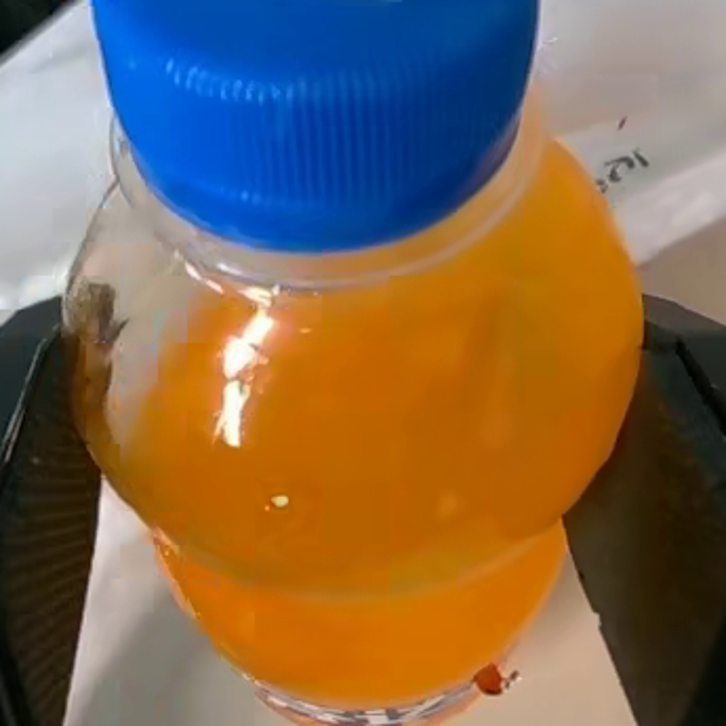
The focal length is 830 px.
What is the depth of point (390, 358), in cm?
6.3
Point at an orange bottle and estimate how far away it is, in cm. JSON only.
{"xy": [354, 306], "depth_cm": 6.2}
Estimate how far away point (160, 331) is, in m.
0.069
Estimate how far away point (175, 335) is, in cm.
6.8
